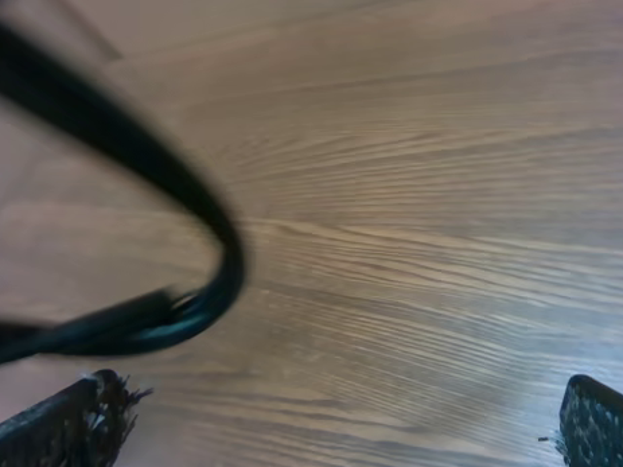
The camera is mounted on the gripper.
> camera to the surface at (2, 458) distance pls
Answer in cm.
6.5 centimeters
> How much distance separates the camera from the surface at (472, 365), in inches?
12.7 inches
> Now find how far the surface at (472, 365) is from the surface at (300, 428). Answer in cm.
15.3 centimeters
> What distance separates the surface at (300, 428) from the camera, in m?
0.366 meters
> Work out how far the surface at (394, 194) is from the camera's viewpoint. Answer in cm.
43.9 centimeters
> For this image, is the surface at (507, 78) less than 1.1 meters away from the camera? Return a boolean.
true
